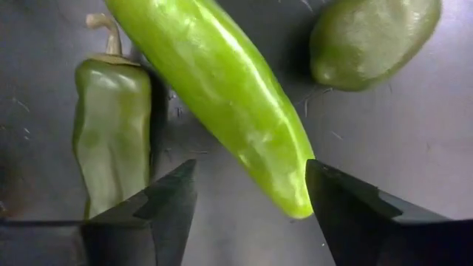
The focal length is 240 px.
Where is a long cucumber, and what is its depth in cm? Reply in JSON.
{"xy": [221, 96], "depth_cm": 11.8}
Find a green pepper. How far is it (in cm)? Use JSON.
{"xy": [111, 133], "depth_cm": 12.1}
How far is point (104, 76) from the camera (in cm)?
11.3
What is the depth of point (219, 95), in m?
0.118
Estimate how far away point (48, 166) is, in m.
0.151
